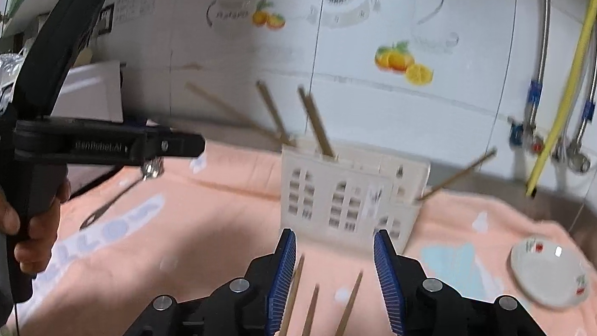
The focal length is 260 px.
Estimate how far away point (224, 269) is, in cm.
30.3
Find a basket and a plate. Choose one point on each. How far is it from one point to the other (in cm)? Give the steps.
Basket: at (341, 201), depth ~ 33.1 cm
Plate: at (546, 272), depth ~ 32.6 cm
Offset in the image plane ~ 40.1 cm
Depth offset = 33.1 - 32.6 = 0.5 cm
Distance = sqrt(offset in the image plane**2 + depth offset**2) = sqrt(40.1**2 + 0.5**2) = 40.1 cm
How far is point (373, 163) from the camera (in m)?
0.366
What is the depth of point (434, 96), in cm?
39.7
